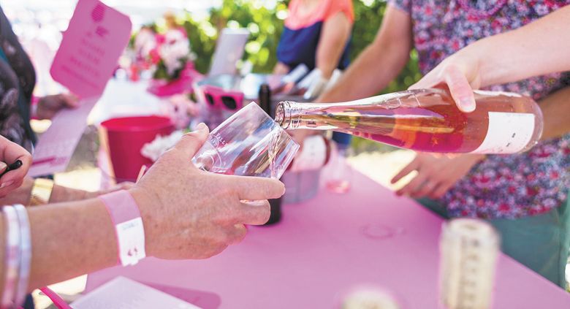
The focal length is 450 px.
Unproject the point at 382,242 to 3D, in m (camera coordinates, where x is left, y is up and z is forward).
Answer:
(-0.22, -0.20, 1.01)

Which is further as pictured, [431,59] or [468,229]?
[431,59]

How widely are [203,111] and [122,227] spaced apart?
873 mm

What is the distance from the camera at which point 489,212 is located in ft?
3.68

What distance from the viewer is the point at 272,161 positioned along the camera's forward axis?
65cm

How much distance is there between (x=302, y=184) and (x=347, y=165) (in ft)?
0.83

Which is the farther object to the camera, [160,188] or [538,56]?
[538,56]

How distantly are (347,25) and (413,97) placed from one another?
1845 millimetres

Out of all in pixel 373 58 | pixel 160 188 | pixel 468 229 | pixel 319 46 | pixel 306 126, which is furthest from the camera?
pixel 319 46

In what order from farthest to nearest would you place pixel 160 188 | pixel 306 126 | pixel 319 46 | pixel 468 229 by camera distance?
pixel 319 46 → pixel 306 126 → pixel 160 188 → pixel 468 229

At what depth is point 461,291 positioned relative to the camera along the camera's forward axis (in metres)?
0.27

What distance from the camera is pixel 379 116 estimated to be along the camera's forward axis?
798 mm

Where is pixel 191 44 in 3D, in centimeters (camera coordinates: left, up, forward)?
(87, 102, 411)

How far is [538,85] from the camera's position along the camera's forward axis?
1.01 m

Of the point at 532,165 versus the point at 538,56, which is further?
the point at 532,165

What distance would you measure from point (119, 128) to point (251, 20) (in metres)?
3.25

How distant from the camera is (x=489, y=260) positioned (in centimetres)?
27

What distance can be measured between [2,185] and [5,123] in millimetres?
429

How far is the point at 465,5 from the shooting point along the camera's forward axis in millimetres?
1044

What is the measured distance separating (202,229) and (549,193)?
0.90m

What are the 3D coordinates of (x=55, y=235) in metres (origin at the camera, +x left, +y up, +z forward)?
(0.24, -0.09, 0.47)

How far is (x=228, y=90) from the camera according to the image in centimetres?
122

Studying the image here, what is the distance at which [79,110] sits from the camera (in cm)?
117
